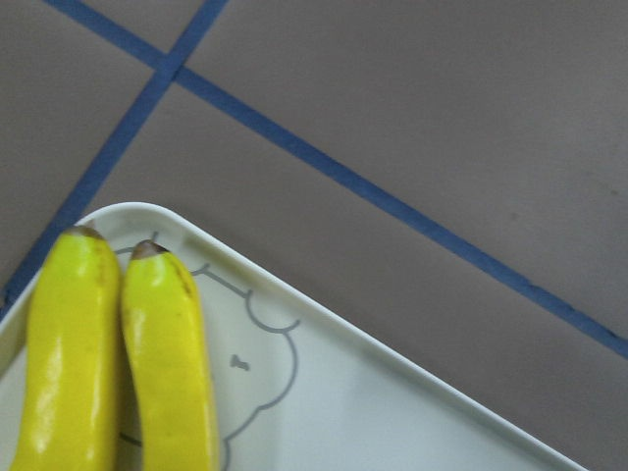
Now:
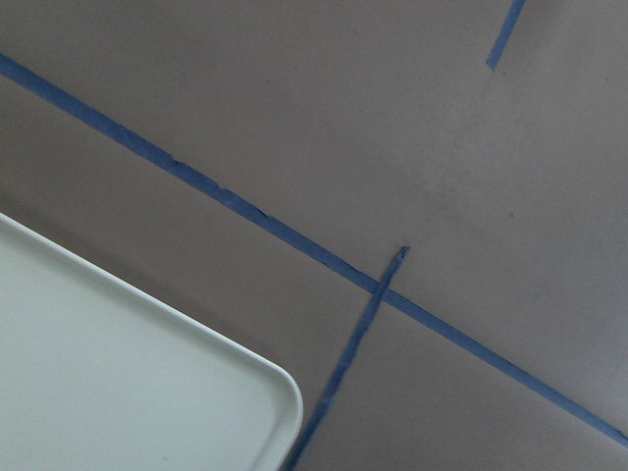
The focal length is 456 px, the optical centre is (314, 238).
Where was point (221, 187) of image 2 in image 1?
[586, 314]
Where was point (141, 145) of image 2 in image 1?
[515, 277]
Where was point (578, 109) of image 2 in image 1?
out of view
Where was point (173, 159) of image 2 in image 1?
[543, 288]
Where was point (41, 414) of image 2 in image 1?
out of view
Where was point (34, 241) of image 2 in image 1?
[439, 386]
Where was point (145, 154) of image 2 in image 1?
[519, 286]
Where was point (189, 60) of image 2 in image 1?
[550, 184]
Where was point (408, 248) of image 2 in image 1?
out of view
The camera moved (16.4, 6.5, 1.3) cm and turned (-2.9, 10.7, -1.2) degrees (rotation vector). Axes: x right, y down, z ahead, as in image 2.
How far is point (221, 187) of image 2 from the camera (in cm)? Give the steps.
Same point in image 1: (586, 314)
Lens distortion: small
With the camera's turn undone = (586, 314) rotated by (2.9, -10.7, 1.2) degrees = (478, 289)
Disparity in x = 478 - 221 = 257 px
Pixels from centre = 478 - 314 = 164 px
Depth = (focal length · move right - pixels from centre · move ahead) / disparity = (456 · 16.4 - 164 · 1.3) / 257 = (7478.4 - 213.2) / 257 = 7265.2 / 257 = 28.3 cm
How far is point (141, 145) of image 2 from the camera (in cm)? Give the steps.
Same point in image 1: (515, 277)
Lens distortion: small
With the camera's turn undone = (515, 277) rotated by (2.9, -10.7, 1.2) degrees = (419, 255)
Disparity in x = 419 - 141 = 278 px
Pixels from centre = 419 - 314 = 105 px
Depth = (focal length · move right - pixels from centre · move ahead) / disparity = (456 · 16.4 - 105 · 1.3) / 278 = (7478.4 - 136.5) / 278 = 7341.9 / 278 = 26.4 cm
